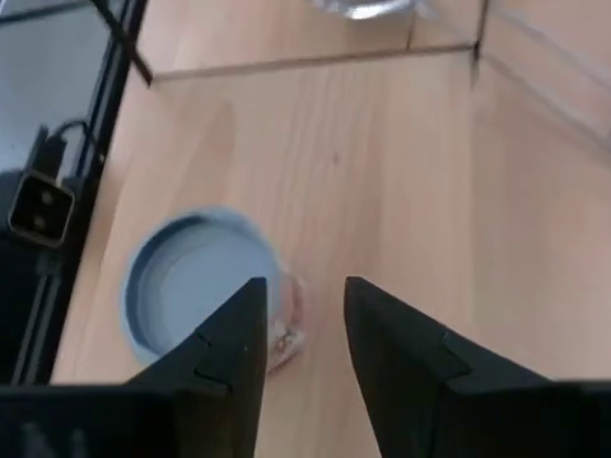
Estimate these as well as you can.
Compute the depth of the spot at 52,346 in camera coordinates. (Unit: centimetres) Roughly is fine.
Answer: 27cm
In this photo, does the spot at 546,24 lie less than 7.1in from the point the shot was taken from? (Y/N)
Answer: N
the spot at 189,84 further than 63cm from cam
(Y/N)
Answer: N
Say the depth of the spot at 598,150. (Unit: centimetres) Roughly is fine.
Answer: 23cm
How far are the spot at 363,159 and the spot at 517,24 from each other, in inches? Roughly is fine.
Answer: 6in
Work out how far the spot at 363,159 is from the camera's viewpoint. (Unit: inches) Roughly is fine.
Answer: 8in
